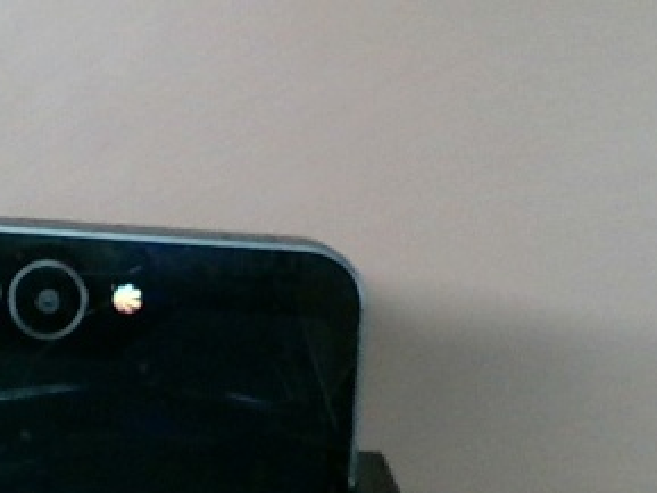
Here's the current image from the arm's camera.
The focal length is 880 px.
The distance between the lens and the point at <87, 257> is 13 centimetres.
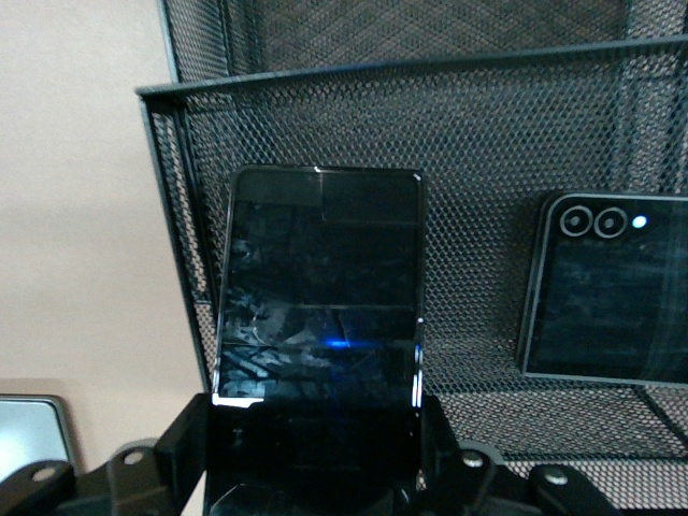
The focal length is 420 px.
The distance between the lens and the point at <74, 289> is 35 centimetres.
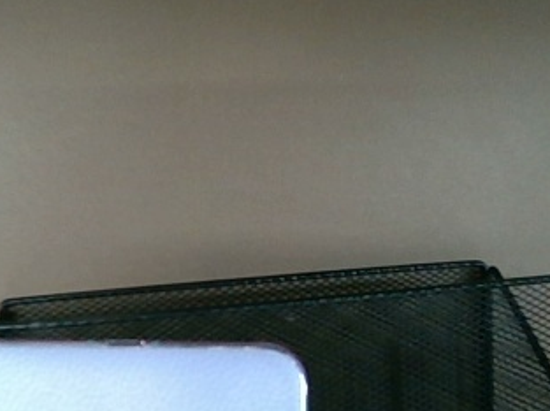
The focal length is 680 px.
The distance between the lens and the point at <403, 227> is 36 centimetres.
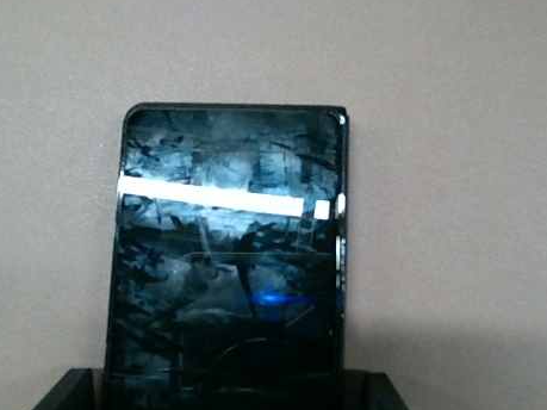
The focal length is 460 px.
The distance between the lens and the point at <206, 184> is 14 centimetres.
